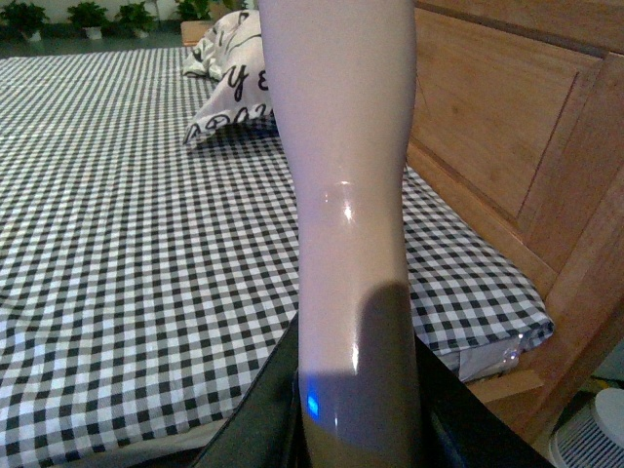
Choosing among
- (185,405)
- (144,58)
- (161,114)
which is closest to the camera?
(185,405)

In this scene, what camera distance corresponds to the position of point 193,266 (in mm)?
509

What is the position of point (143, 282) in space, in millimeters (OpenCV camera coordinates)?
(-211, 55, 485)

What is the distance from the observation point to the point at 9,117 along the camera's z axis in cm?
91.4

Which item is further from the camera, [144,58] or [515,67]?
[144,58]

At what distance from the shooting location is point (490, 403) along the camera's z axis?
18.91 inches

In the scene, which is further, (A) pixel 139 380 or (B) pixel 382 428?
(A) pixel 139 380

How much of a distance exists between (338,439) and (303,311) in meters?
0.02

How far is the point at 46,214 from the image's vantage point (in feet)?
1.96

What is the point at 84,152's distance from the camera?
773mm

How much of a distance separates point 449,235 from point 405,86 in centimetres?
50.9

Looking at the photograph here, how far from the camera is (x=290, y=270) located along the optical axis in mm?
508

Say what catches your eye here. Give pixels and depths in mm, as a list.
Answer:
- pale pink handle [336,194]: 81 mm
- wooden headboard [487,117]: 530 mm

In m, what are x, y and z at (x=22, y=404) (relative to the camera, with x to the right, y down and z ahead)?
(-0.269, 0.154, 0.358)

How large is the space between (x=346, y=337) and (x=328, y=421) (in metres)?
0.01

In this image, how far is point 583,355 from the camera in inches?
17.24

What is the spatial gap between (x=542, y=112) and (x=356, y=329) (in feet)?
1.58

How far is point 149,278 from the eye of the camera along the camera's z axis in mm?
491
